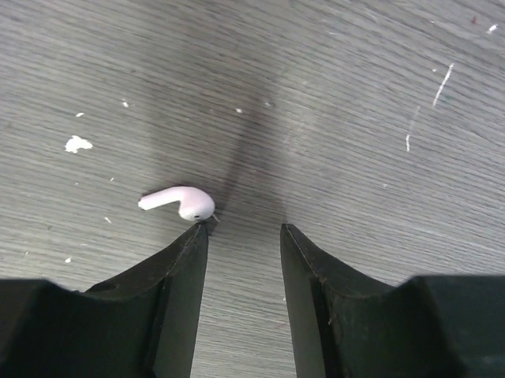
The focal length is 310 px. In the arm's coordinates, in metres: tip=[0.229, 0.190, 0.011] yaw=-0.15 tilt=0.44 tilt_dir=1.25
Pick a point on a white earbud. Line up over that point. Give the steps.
White earbud: pixel (193, 201)
Spot straight below the gripper: (243, 226)
Error right in the image: about -0.022 m
Error up in the image: about 0.016 m
Image right, in the arm's axes = (cos(yaw), sin(yaw)) = (cos(-0.15), sin(-0.15)) = (0.989, -0.149)
Image up, in the arm's axes = (-sin(yaw), cos(yaw)) = (0.149, 0.989)
Move = error right * image right + error up * image up = -0.022 * (0.989, -0.149) + 0.016 * (0.149, 0.989) = (-0.019, 0.019) m
Target = tip + move = (0.229, 0.190) + (-0.019, 0.019) = (0.210, 0.209) m
Distance to move = sqrt((-0.019)^2 + 0.019^2) = 0.027 m
Lined up before the move (within 0.02 m)? 0.027 >= 0.02, so no
